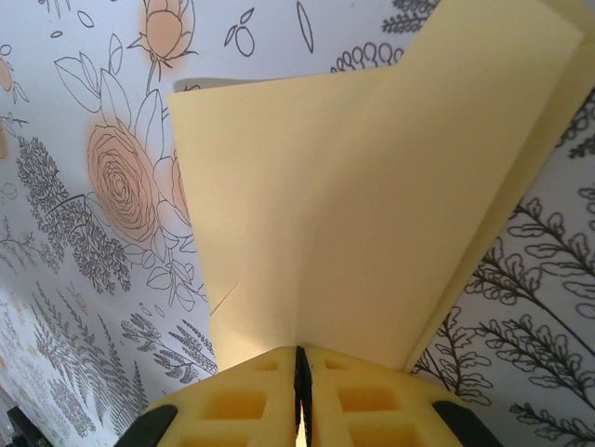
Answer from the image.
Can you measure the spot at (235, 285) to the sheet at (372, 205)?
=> 2 inches.
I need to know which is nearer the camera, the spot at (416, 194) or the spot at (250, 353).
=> The spot at (416, 194).
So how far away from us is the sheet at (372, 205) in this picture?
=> 3 inches.
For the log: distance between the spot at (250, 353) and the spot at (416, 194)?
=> 3 inches.
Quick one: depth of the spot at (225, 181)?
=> 3 inches.
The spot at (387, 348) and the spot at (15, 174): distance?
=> 7 inches.
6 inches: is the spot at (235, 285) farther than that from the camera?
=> No.
